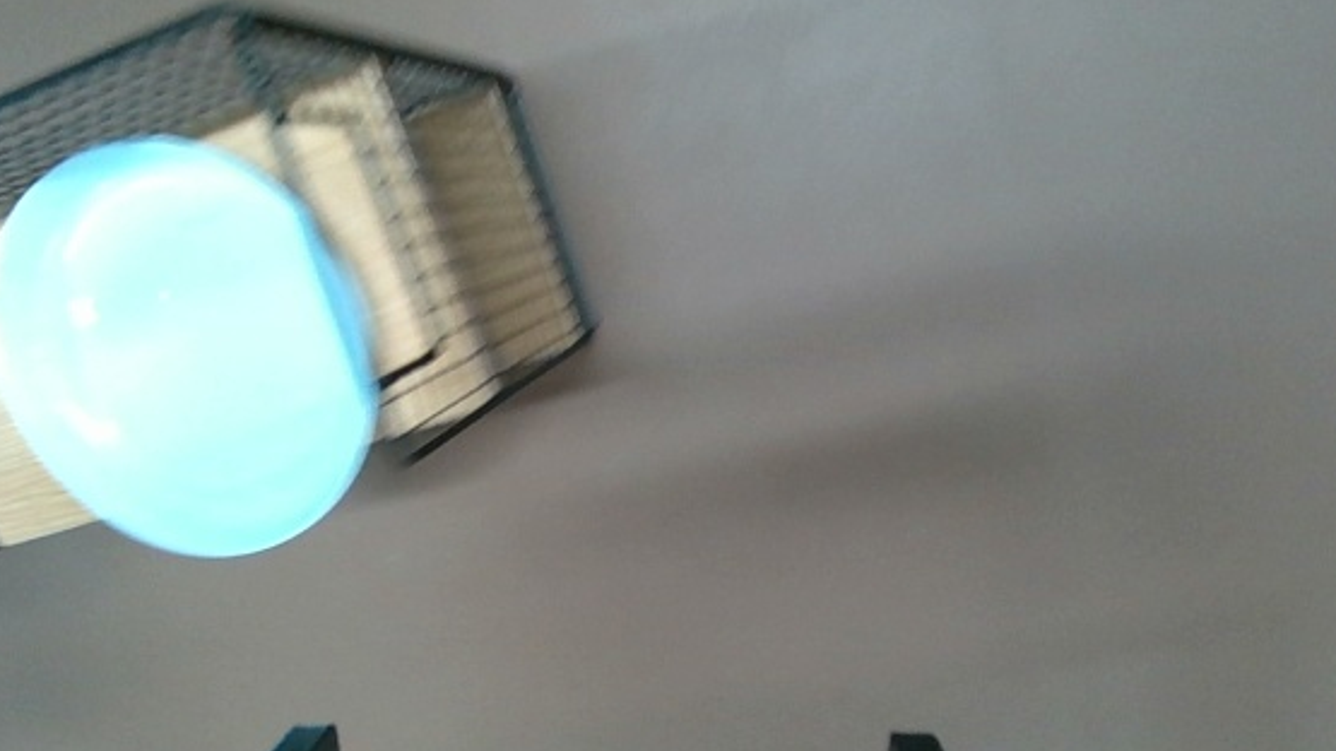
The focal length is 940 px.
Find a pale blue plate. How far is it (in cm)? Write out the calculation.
Position in the image: (184, 330)
Edges: (149, 137), (214, 553)
Span in the image = √((214 - 149)² + (553 - 137)²) = 421 px
True span ≈ 18.6 cm
Depth = focal length × true span / span in the image = 940 × 18.6 / 421 = 41.5 cm
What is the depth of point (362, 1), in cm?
52.5
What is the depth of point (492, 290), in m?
0.54
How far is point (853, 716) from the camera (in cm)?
59.9
